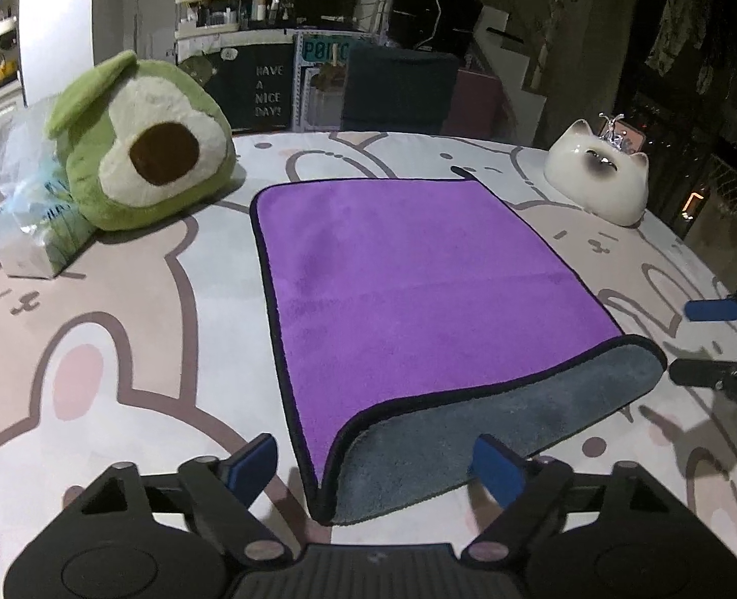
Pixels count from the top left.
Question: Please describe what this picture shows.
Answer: The picture shows a purple cloth with a black border and a folded-over grey edge lying on a rabbit-print table covering, with a green avocado plush toy and a white cat-shaped object behind it and black gripper parts in the foreground.

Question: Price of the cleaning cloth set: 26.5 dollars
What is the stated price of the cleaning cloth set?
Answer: The cleaning cloth set is priced at 26.5 dollars.

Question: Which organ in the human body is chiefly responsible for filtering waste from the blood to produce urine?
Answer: The kidneys filter waste from the blood to produce urine.

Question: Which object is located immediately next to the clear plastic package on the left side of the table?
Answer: The green avocado-shaped plush toy

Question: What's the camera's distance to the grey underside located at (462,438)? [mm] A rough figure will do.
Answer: The depth is 176 mm.

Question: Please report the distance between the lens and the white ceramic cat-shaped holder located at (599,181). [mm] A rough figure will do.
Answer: 441 mm.

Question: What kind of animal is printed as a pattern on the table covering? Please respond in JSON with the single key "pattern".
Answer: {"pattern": "rabbits"}

